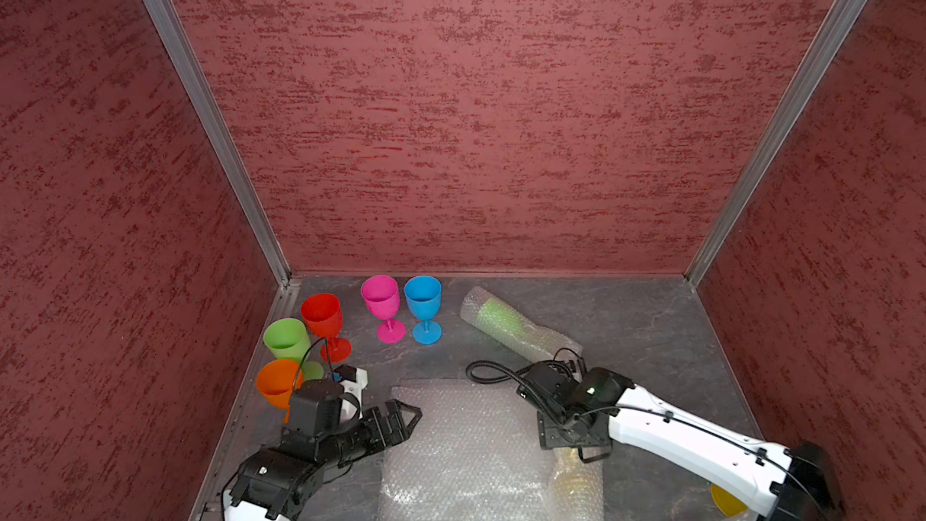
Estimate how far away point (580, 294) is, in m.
1.197
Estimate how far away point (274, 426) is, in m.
0.944
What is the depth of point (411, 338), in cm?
109.3
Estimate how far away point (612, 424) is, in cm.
53.1
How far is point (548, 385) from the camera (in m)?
0.619
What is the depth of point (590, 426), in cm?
54.9
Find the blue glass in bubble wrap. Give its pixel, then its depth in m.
(423, 293), 0.997 m
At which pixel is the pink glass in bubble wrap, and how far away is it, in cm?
(381, 295), 99.1 cm
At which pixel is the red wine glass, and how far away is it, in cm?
(322, 316), 92.6 cm
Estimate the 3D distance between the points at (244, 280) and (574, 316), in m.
0.845
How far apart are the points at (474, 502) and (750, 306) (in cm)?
79.5
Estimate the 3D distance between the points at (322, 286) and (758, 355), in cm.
112.1
